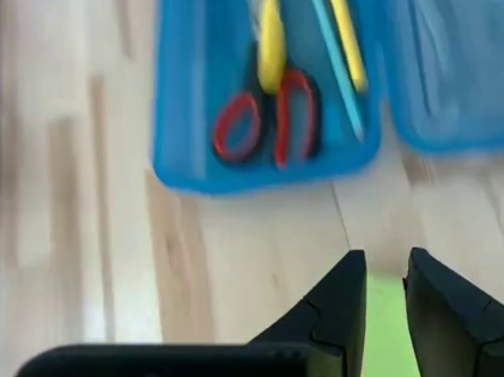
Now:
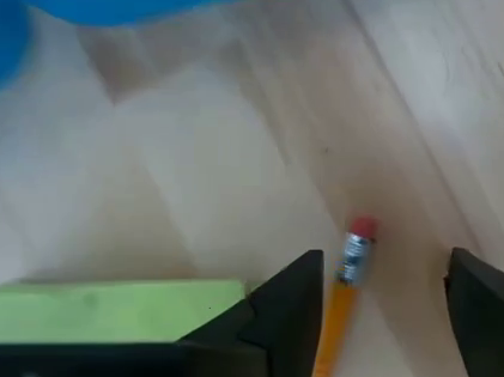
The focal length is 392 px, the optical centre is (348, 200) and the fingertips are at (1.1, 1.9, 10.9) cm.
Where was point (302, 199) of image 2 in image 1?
out of view
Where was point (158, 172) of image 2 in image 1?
[429, 231]
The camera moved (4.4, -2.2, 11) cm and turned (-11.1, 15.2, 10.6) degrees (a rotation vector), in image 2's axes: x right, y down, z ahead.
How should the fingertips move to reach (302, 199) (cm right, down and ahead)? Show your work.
Match in image 1: out of view, so can't triangulate
Depth by eye: about 11.8 cm
Right of the camera = (x - centre x) * depth / focal length = (302 - 348) * 11.8 / 392 = -1.4 cm
Down from the camera = (y - centre y) * depth / focal length = (199 - 200) * 11.8 / 392 = 0.0 cm
From the fingertips = (right, down, depth) - fingertips = (-1.4, 0.0, 11.8) - (1.1, 1.9, 10.9) = (-2.5, -1.9, 0.9) cm
If I closed now, would that point be between the fingertips? maybe
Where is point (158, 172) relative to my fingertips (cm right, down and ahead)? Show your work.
Match in image 1: (429, 231)
Lens distortion: small
Corrected for the turn = (429, 231) rotated by (11.1, -15.2, -10.6) degrees = (321, 149)
Parallax in x = 321 - 158 = 163 px
Pixels from centre = 321 - 348 = -27 px
Depth = (focal length * move right - pixels from centre * move ahead) / parallax = (392 * 4.4 - (-27) * 11) / 163 = (1724.8 - (-297)) / 163 = 2021.8 / 163 = 12.4 cm
Right of the camera = (x - centre x) * depth / focal length = (158 - 348) * 12.4 / 392 = -6.0 cm
Down from the camera = (y - centre y) * depth / focal length = (172 - 200) * 12.4 / 392 = -0.9 cm
From the fingertips = (right, down, depth) - fingertips = (-6.0, -0.9, 12.4) - (1.1, 1.9, 10.9) = (-7.1, -2.8, 1.5) cm
If I closed now, would that point be between the fingertips? no
